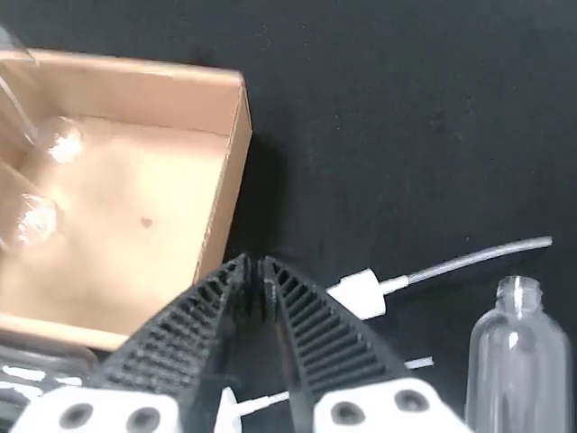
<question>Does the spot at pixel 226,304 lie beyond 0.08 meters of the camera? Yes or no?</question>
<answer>Yes</answer>
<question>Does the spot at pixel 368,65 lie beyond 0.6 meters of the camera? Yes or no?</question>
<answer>No</answer>
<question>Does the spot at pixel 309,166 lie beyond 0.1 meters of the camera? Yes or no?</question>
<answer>Yes</answer>
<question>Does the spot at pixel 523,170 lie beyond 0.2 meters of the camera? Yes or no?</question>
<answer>Yes</answer>
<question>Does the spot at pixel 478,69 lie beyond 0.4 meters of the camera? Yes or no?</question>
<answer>No</answer>
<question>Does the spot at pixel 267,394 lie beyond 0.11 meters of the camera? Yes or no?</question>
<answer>Yes</answer>
